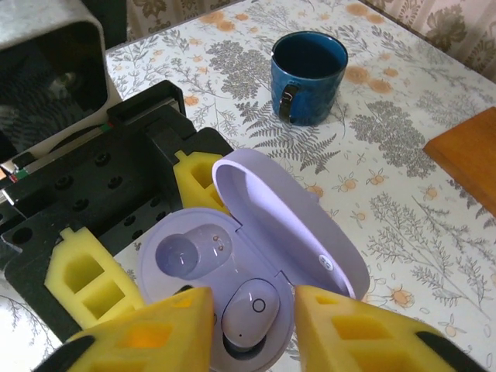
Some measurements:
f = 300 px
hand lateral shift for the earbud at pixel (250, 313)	Left by 0.1 centimeters
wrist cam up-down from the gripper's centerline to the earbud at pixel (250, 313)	Down by 0.5 centimeters
